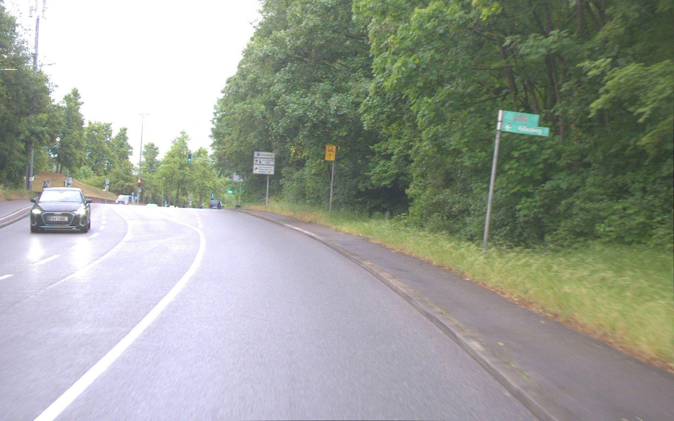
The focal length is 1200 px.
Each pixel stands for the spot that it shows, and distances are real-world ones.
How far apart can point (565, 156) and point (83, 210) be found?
18.5 metres

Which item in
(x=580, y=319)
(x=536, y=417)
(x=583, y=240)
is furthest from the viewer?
(x=583, y=240)

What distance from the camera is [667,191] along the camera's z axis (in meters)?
22.1

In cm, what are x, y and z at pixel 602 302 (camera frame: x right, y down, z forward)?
(267, 95, 1202)

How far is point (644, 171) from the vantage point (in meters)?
24.2

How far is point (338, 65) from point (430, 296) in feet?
145

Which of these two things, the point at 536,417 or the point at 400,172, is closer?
the point at 536,417

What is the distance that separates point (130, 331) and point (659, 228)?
1215 centimetres

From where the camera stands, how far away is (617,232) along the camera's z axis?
2271cm

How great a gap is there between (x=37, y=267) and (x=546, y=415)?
1597 centimetres

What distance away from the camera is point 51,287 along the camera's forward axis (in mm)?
18140

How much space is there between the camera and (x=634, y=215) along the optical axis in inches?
896

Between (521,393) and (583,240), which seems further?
(583,240)

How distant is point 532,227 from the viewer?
26733 millimetres

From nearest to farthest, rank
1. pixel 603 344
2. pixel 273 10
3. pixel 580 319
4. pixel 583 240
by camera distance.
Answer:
pixel 603 344, pixel 580 319, pixel 583 240, pixel 273 10

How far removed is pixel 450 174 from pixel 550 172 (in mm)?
7012

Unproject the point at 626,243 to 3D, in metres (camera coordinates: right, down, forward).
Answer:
(5.42, 0.69, 22.34)

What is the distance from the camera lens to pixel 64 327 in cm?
1303

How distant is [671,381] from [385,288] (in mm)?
9759

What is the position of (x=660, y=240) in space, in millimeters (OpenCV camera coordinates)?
(5916, 615, 21843)

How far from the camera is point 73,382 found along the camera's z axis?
9.40 m

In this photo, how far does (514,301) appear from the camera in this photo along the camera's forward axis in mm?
15814

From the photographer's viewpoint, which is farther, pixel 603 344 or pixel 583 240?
pixel 583 240
